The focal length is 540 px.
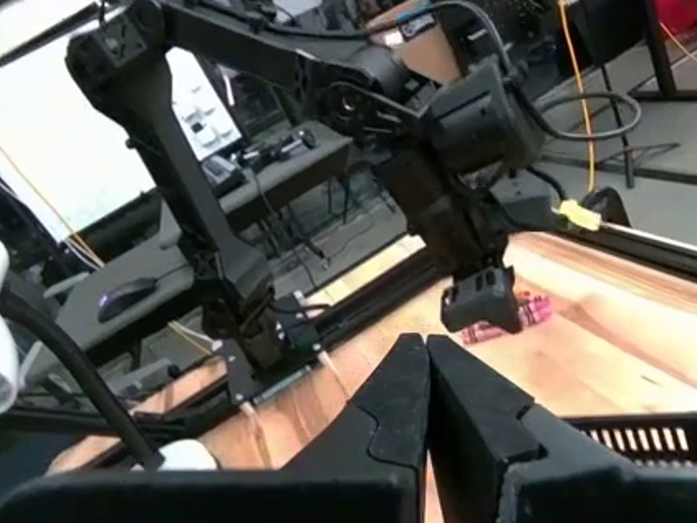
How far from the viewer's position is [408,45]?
222.1cm

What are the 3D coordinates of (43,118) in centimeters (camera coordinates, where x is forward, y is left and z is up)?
(290.1, 160.0, 75.5)

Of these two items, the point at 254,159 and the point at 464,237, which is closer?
the point at 464,237

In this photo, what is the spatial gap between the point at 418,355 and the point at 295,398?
21.47 inches

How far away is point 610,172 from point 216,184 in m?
2.201

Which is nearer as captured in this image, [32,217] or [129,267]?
[129,267]

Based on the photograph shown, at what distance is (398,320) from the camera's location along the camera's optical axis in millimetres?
650

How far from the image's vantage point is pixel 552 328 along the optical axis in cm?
49.7

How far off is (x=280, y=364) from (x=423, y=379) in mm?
589

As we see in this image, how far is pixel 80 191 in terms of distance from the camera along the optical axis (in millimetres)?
3032

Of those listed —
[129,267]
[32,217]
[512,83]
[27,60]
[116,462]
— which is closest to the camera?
[512,83]

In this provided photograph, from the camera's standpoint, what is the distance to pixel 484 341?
1.737ft

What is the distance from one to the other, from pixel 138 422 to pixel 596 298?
518mm

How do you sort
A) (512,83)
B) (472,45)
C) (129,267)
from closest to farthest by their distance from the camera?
(512,83), (129,267), (472,45)

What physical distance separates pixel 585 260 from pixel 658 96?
3.171 metres

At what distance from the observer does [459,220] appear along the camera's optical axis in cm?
43.0

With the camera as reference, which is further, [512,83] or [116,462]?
[116,462]

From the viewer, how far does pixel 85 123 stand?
9.715 feet

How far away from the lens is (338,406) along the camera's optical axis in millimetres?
561

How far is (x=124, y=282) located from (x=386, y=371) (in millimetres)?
1215

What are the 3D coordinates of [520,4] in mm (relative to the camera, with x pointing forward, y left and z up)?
(2217, -730, 1088)

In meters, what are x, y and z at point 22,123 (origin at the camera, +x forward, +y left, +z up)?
(2.883, 1.700, 0.723)

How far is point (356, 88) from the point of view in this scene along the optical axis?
0.393m
